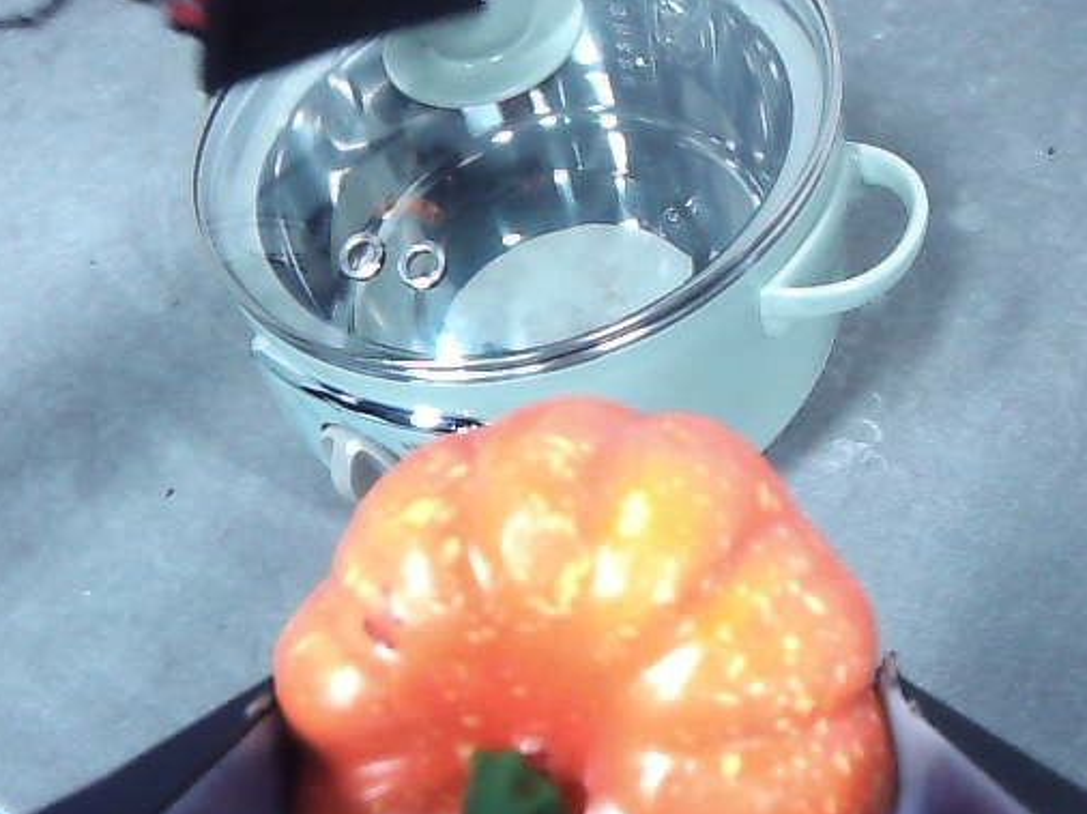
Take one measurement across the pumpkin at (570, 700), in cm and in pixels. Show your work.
True span ≈ 6.5 cm
Opposite edges: (280, 700), (877, 700)
Span in the image = 877 - 280 = 597 px
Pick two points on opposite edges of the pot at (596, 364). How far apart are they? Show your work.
True span ≈ 25.0 cm
Opposite edges: (227, 270), (922, 184)
Span in the image = √((922 - 227)² + (270 - 184)²) = 700 px
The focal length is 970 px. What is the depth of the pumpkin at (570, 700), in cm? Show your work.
Depth = focal length · true span / span in the image = 970 · 6.5 / 597 = 10.6 cm
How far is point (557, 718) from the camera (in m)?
0.102
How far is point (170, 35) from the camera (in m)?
0.669
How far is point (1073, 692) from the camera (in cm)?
36.1
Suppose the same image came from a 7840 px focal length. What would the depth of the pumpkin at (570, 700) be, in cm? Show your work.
Depth = focal length · true span / span in the image = 7840 · 6.5 / 597 = 85.4 cm
